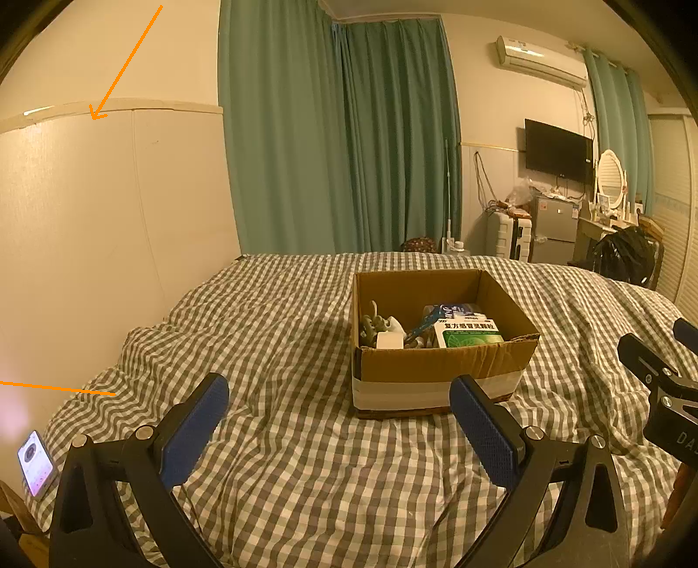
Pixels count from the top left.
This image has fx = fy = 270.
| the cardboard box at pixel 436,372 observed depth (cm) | 25.3 |
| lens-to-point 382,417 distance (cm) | 29.4 |
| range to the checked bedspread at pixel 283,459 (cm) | 24.6 |
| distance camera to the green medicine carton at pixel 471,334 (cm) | 29.6 |
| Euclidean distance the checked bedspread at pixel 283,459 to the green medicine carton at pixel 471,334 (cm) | 25.9 |
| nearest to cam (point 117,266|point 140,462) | point 140,462 |
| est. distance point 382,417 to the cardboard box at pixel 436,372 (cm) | 9.1 |
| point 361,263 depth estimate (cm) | 68.8 |
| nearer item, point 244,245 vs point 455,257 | point 455,257 |
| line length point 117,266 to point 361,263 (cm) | 57.6 |
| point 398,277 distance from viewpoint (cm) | 40.2 |
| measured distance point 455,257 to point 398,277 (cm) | 32.0 |
